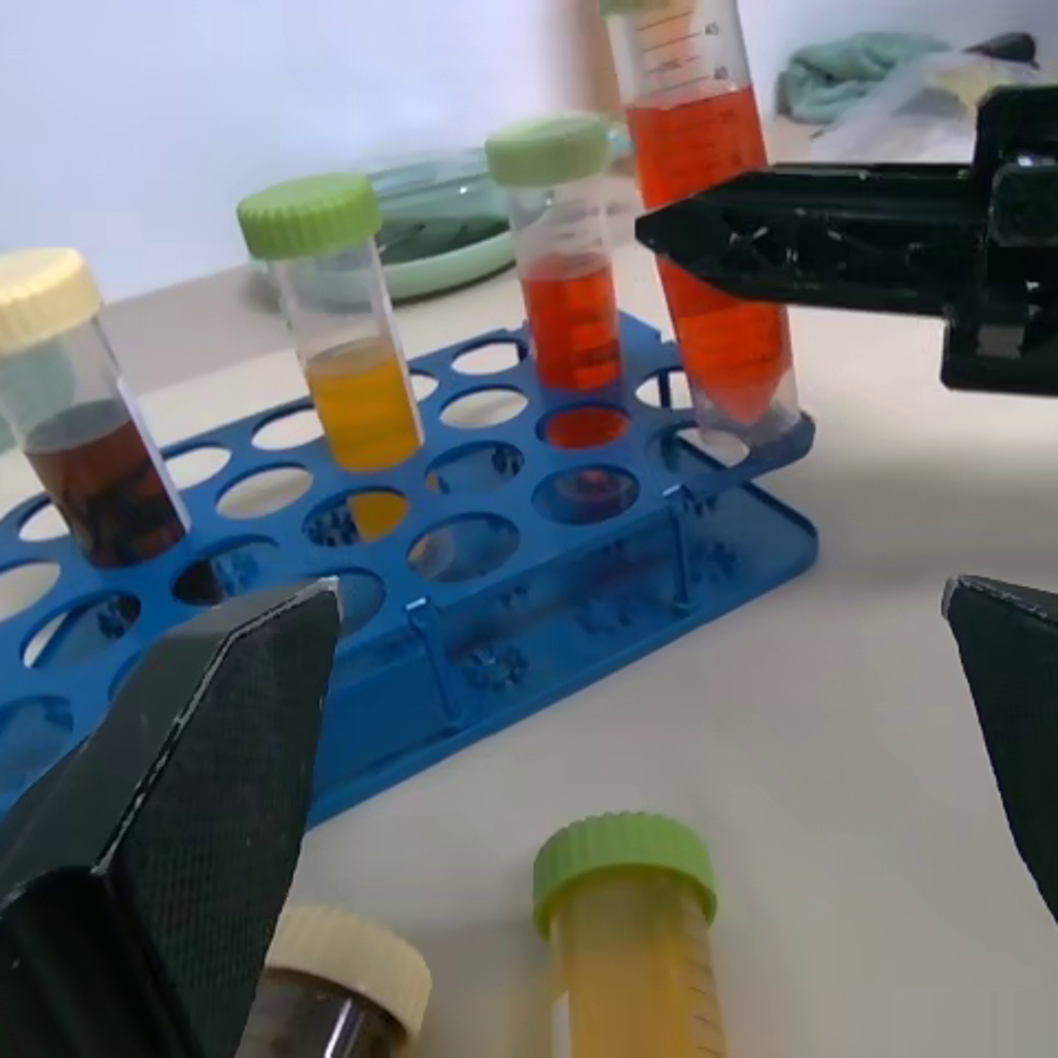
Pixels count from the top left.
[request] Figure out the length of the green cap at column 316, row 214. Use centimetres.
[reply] 3.4 cm
